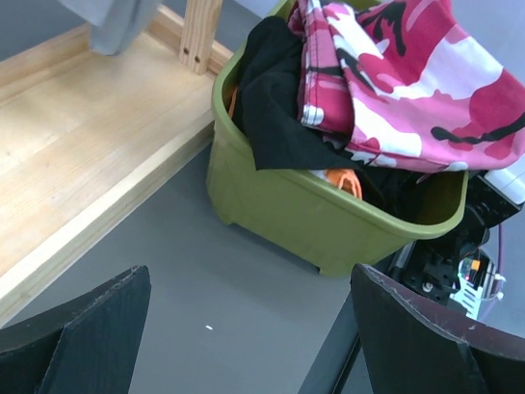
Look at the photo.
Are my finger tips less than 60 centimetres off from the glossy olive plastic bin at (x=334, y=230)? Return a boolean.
True
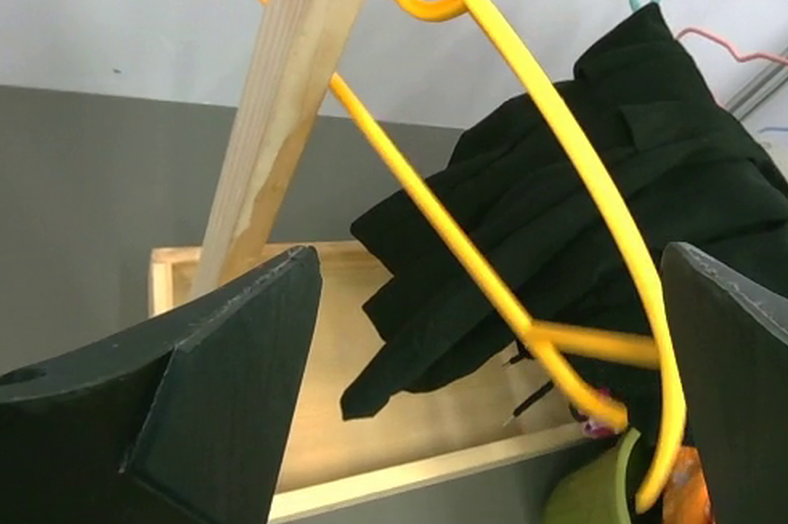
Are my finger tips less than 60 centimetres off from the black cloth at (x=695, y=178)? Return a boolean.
True
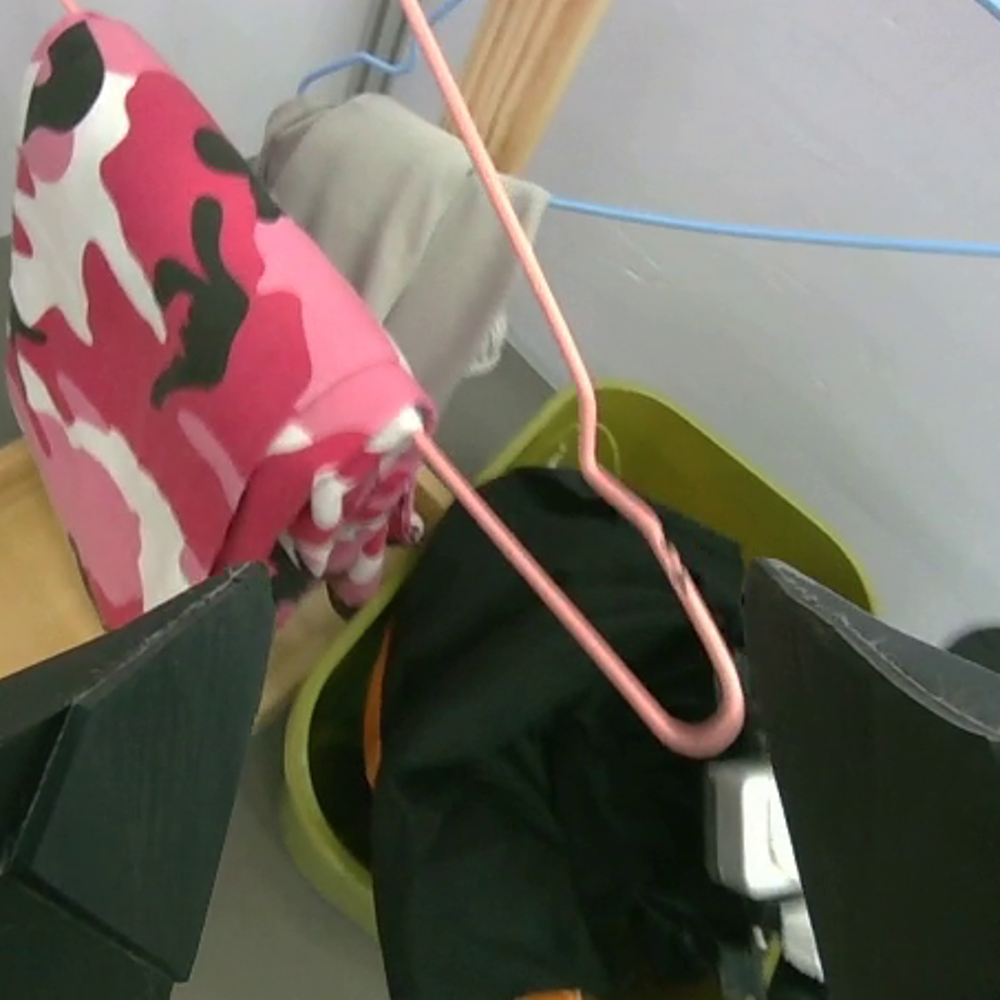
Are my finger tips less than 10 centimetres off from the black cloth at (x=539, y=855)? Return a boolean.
False
